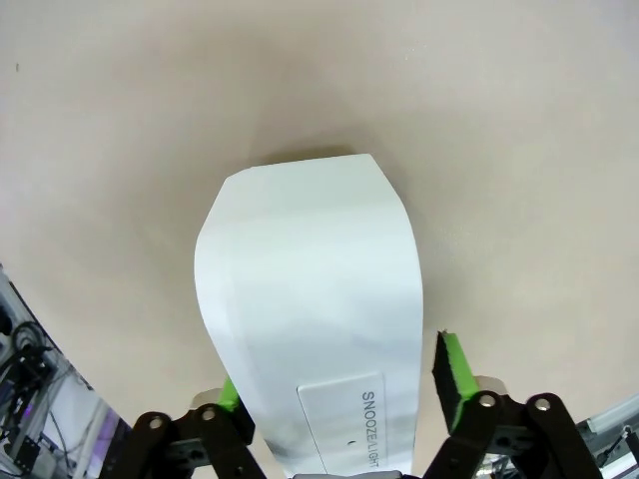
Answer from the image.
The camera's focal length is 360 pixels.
Tell me the distance from the viewpoint to the point at (352, 327). Report lengths in centimetres. Number only.

7.6

Tell me the distance from the viewpoint to the point at (53, 461). Report lengths in centimetres. Number only.

109.0

Tell me the distance from the viewpoint to the point at (508, 219). Report lengths in centimetres. Number only.

14.3

Tell me the distance from the viewpoint to the point at (486, 133). Report lengths in centimetres. Number only.

12.4

Tell me the distance from the viewpoint to the point at (24, 170). Report lengths in centimetres. Number only.

12.2

